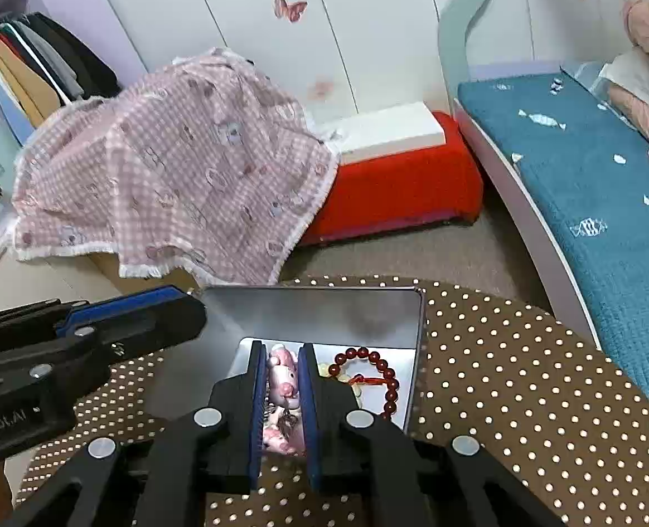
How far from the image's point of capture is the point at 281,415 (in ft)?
0.389

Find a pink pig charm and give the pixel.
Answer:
(283, 378)

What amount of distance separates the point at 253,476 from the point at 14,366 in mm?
75

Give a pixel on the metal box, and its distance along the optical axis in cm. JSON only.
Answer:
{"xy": [325, 308], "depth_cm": 20.4}

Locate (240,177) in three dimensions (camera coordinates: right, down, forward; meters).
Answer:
(-0.250, -0.259, 0.993)

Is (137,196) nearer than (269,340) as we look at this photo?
No

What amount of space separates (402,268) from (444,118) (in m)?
0.600

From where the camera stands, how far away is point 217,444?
0.070m

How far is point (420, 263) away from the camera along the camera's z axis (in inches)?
47.25

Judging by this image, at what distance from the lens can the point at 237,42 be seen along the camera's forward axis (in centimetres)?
107.5

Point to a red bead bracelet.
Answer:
[367,375]

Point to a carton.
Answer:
(151, 278)

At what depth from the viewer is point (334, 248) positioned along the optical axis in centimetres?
136.2

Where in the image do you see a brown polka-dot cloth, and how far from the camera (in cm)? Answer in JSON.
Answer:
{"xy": [531, 434], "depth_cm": 15.7}

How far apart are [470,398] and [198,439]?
17.4 centimetres

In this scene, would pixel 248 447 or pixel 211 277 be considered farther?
pixel 211 277

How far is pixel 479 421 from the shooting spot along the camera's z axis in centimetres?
17.5

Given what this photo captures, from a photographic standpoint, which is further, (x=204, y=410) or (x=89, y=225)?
(x=89, y=225)

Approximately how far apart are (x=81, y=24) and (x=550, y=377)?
163.5 cm

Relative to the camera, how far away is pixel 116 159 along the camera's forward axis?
0.586 meters

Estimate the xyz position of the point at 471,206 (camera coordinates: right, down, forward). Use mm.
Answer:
(541, -204, 1169)

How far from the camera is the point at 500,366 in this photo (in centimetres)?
19.4
